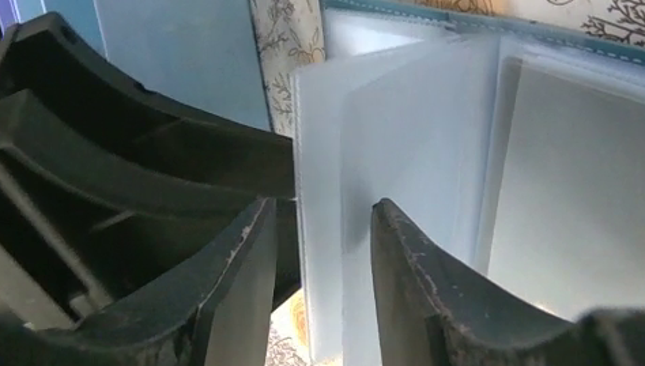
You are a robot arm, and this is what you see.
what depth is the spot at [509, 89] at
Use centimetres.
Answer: Roughly 16.0 centimetres.
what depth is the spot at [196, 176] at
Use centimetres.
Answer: Roughly 21.6 centimetres.
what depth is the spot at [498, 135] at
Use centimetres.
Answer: Roughly 16.8 centimetres.
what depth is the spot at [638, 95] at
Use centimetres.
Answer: Roughly 13.2 centimetres.
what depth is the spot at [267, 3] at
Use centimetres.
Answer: Roughly 25.8 centimetres.
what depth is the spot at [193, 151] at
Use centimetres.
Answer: Roughly 21.2 centimetres.
